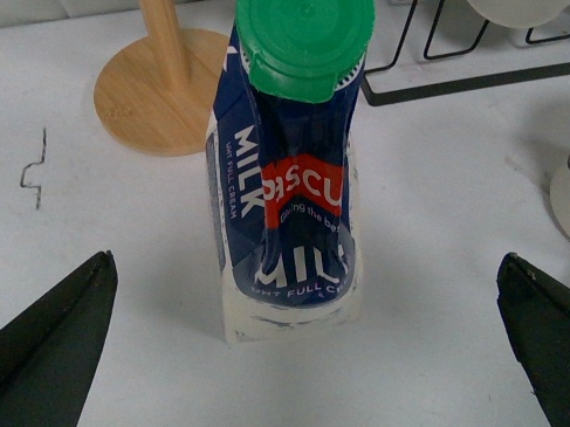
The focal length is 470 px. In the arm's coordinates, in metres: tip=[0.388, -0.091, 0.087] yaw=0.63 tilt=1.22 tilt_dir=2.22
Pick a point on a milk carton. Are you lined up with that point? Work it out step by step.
Milk carton: pixel (290, 174)
Where the gripper would land, going straight down: (280, 418)
Offset right in the image ~ 0.000 m
Offset up in the image ~ 0.022 m
Image right, in the arm's axes = (cos(yaw), sin(yaw)) = (cos(0.63), sin(0.63)) = (0.808, 0.589)
Image up, in the arm's axes = (-sin(yaw), cos(yaw)) = (-0.589, 0.808)
Move = offset right * image right + offset up * image up = 0.000 * (0.808, 0.589) + 0.022 * (-0.589, 0.808) = (-0.013, 0.018) m
New position = tip + move = (0.388, -0.091) + (-0.013, 0.018) = (0.375, -0.073) m
Distance to move = sqrt((-0.013)**2 + 0.018**2) = 0.022 m
Lined up (within 0.02 m)? 0.022 >= 0.02, so no
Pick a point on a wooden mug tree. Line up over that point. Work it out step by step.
Wooden mug tree: pixel (144, 11)
Where the gripper would land, going straight down: (280, 418)
Offset right in the image ~ -0.079 m
Offset up in the image ~ 0.201 m
Image right, in the arm's axes = (cos(yaw), sin(yaw)) = (cos(0.63), sin(0.63)) = (0.808, 0.589)
Image up, in the arm's axes = (-sin(yaw), cos(yaw)) = (-0.589, 0.808)
Move = offset right * image right + offset up * image up = -0.079 * (0.808, 0.589) + 0.201 * (-0.589, 0.808) = (-0.182, 0.116) m
New position = tip + move = (0.388, -0.091) + (-0.182, 0.116) = (0.206, 0.025) m
Distance to move = sqrt((-0.182)**2 + 0.116**2) = 0.216 m
Lined up before moving (within 0.02 m)? 0.216 >= 0.02, so no
